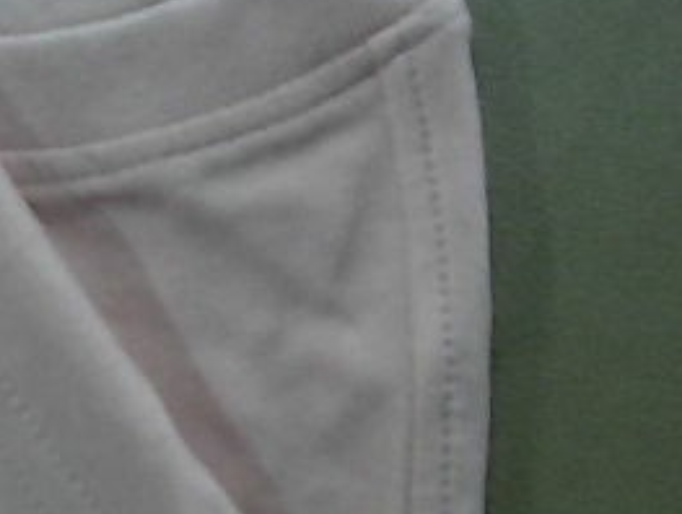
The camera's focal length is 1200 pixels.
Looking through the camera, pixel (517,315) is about 16cm away.
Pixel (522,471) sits 16cm from the camera.
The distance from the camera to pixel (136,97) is 16cm.
